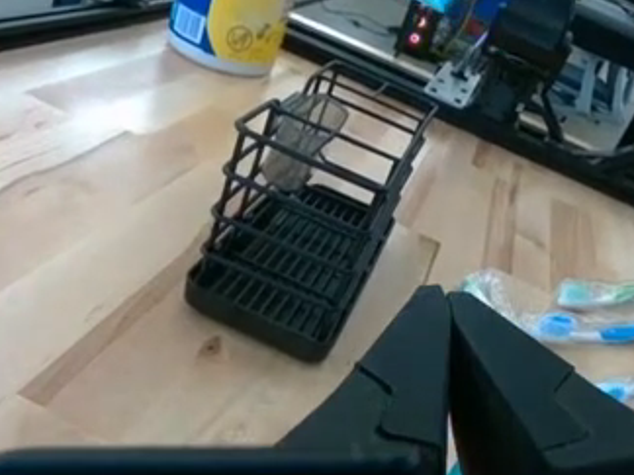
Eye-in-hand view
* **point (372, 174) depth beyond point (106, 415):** 0.24 m
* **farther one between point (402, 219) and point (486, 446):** point (402, 219)
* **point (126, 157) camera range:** 0.45 m
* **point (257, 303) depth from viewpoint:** 0.34 m
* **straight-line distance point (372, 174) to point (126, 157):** 0.19 m
